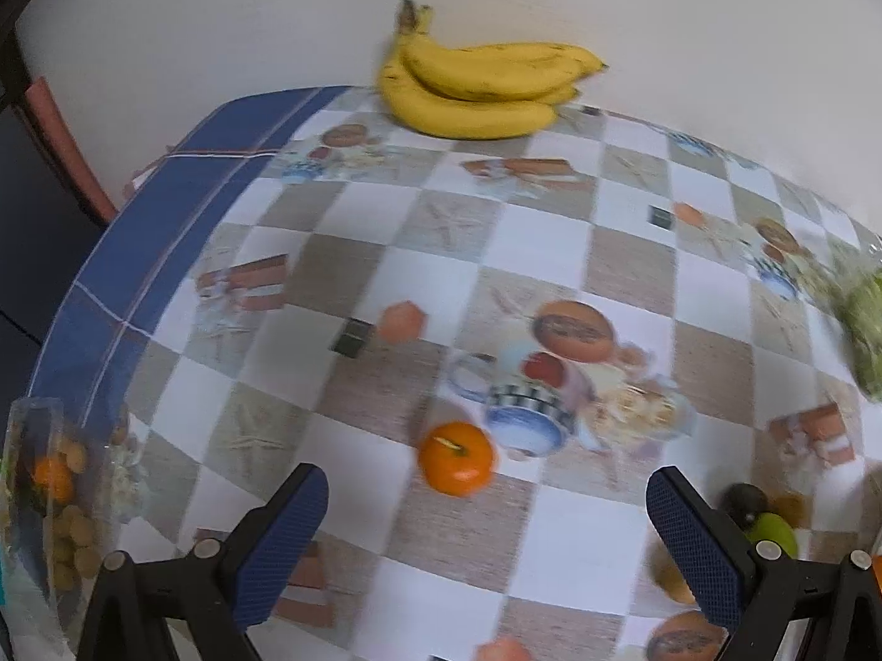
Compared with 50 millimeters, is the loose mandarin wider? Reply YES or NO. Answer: NO
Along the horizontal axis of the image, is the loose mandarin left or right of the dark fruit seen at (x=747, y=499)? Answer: Left
